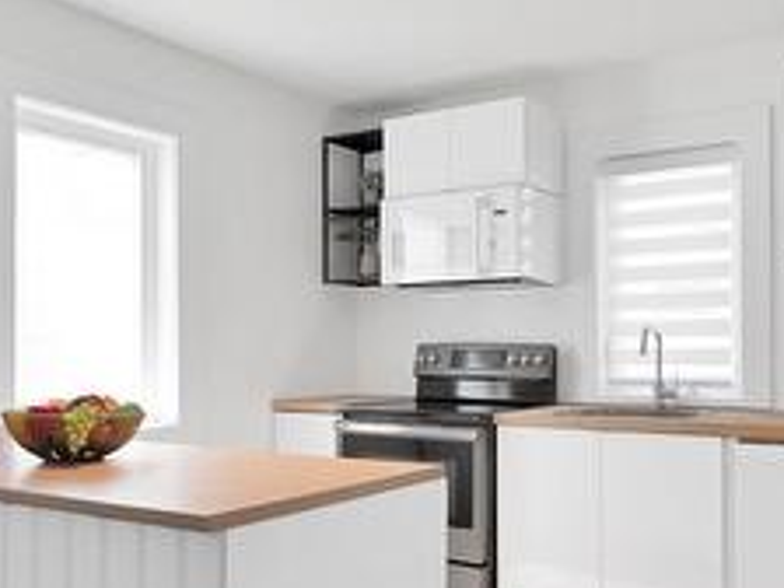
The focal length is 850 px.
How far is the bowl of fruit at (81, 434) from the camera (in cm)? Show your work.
Edge pixels: (6, 434), (144, 410)
True size: about 30.6 cm
Size in pixels = sqrt((144 - 6)^2 + (434 - 410)^2) = 140 px
Depth = focal length * true size / size in pixels = 850 * 30.6 / 140 = 185.8 cm
